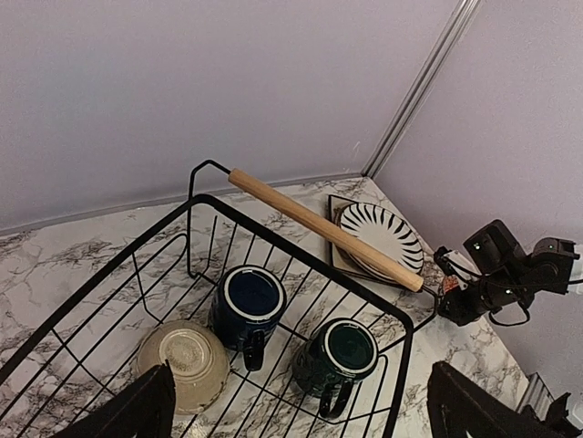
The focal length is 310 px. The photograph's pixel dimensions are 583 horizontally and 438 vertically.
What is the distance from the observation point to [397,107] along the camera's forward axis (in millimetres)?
719

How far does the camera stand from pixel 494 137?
1.873 feet

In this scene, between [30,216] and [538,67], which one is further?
[538,67]

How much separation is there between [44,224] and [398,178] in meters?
0.833

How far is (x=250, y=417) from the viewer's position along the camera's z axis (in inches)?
13.31

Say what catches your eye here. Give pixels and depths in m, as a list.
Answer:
- striped plate (381, 238): 0.626 m
- cream bowl (187, 359): 0.286 m

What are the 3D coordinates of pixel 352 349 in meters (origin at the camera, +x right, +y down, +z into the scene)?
(0.065, 0.145, 0.336)

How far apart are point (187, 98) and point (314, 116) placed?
0.894 ft

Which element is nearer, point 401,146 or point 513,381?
point 513,381

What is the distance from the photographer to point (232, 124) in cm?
51.2

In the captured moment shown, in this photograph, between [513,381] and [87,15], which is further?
[513,381]

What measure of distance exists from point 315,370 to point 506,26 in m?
0.759

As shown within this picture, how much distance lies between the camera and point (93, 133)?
1.218 ft

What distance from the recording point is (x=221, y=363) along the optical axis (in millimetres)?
309

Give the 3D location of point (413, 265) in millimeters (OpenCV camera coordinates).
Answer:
(237, 82, 598)

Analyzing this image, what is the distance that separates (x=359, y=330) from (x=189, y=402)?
214 mm

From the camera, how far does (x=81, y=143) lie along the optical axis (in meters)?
0.370

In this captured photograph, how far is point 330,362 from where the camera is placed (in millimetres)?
317
